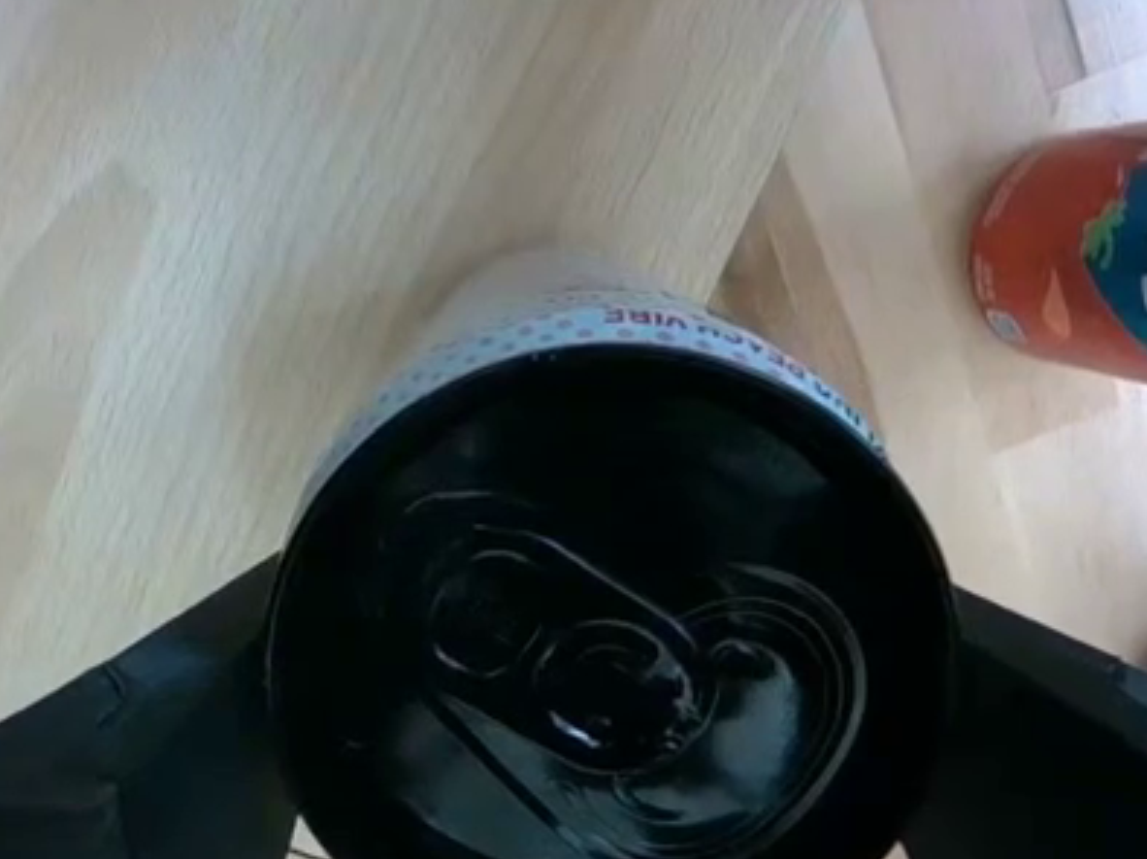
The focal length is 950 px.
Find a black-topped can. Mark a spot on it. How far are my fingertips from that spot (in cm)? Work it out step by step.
Where the fingertips would meet: at (604, 599), depth ≈ 10.9 cm
Black-topped can: at (612, 662), depth ≈ 8.0 cm
Forward = object depth - fingertip depth = 8.0 - 10.9 = -2.9 cm
Right of the fingertips ≈ -0.2 cm
Down from the fingertips ≈ 0.0 cm
Straight-line distance = √(forward² + right² + down²) = √((-2.9)² + (-0.2)² + 0.0²) = 2.9 cm
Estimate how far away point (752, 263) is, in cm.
27.2
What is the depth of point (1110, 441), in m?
0.29
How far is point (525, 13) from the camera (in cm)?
21.0
